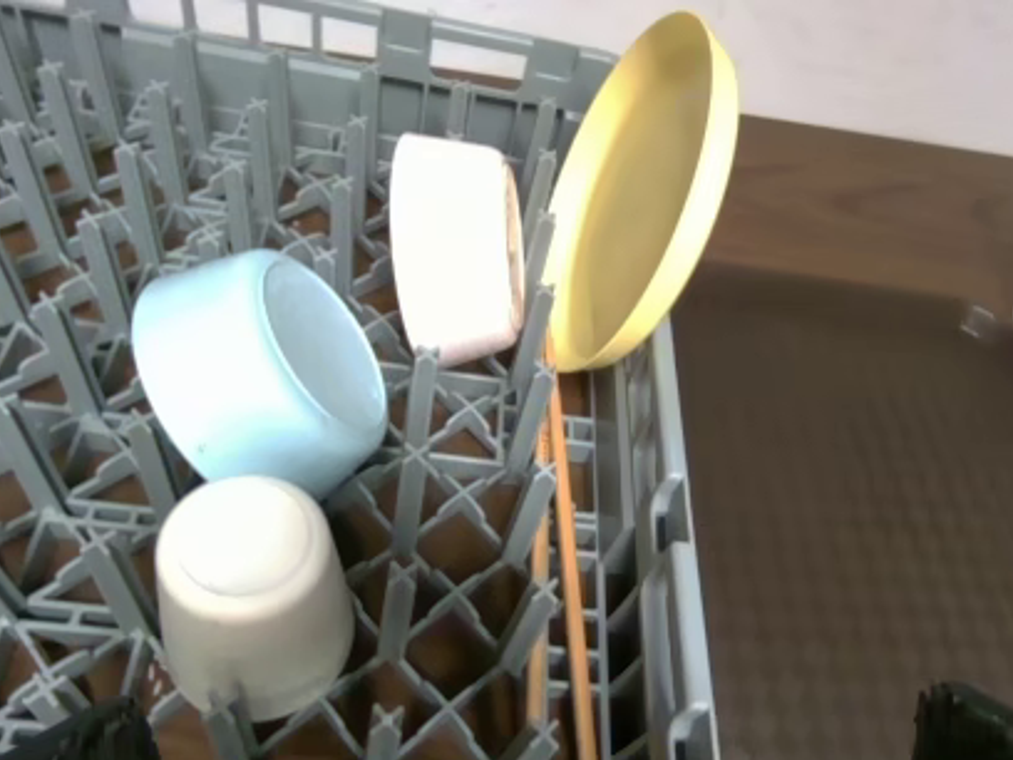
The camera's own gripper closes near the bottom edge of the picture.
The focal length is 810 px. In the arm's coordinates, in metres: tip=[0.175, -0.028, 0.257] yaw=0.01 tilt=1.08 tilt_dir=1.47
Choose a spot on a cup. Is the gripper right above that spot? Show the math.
Cup: pixel (256, 592)
Where the gripper would land: below the image
Offset right in the image ≈ -0.055 m
Offset up in the image ≈ 0.086 m
Image right, in the arm's axes = (cos(yaw), sin(yaw)) = (cos(0.01), sin(0.01)) = (1.000, 0.010)
Image up, in the arm's axes = (-sin(yaw), cos(yaw)) = (-0.010, 1.000)
Move = offset right × image right + offset up × image up = -0.055 × (1.000, 0.010) + 0.086 × (-0.010, 1.000) = (-0.056, 0.085) m
New position = tip + move = (0.175, -0.028) + (-0.056, 0.085) = (0.119, 0.057) m
Length of the move = √((-0.056)² + 0.085²) = 0.102 m
Lined up (within 0.02 m)? 0.102 ≥ 0.02, so no
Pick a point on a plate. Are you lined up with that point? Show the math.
Plate: pixel (641, 185)
Where the gripper would land: below the image
Offset right in the image ≈ 0.097 m
Offset up in the image ≈ 0.339 m
Image right, in the arm's axes = (cos(yaw), sin(yaw)) = (cos(0.01), sin(0.01)) = (1.000, 0.010)
Image up, in the arm's axes = (-sin(yaw), cos(yaw)) = (-0.010, 1.000)
Move = offset right × image right + offset up × image up = 0.097 × (1.000, 0.010) + 0.339 × (-0.010, 1.000) = (0.094, 0.340) m
New position = tip + move = (0.175, -0.028) + (0.094, 0.340) = (0.269, 0.312) m
Length of the move = √(0.094² + 0.340²) = 0.353 m
Lined up (within 0.02 m)? 0.353 ≥ 0.02, so no
